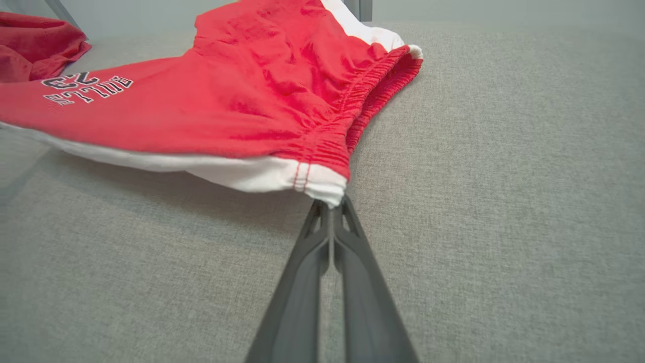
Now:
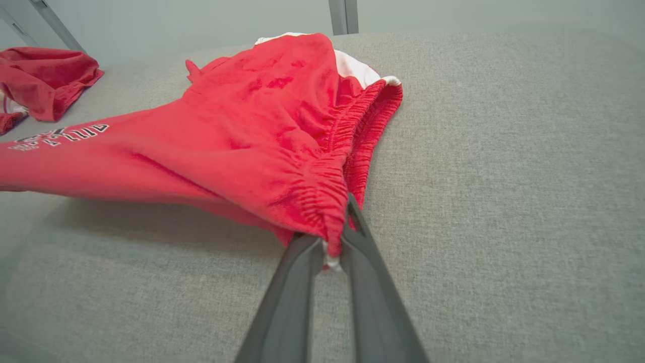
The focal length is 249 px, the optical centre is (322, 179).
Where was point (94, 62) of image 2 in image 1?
[81, 34]
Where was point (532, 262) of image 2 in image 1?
[597, 323]
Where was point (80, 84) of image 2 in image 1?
[63, 59]
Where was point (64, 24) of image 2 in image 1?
out of view
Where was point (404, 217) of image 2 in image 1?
[444, 255]
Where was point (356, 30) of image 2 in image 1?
[369, 19]
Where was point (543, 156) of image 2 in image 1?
[603, 188]
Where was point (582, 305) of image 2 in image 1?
out of view
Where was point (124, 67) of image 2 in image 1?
[114, 42]
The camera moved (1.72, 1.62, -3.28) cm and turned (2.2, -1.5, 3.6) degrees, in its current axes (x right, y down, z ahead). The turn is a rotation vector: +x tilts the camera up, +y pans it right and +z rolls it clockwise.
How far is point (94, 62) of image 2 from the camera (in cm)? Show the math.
Match in image 1: (81, 34)
Lens distortion: too large to triangulate
Depth by eye ≈ 44.4 cm
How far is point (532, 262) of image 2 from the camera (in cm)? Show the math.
Match in image 1: (597, 323)
Lens distortion: too large to triangulate
Depth by eye ≈ 13.3 cm
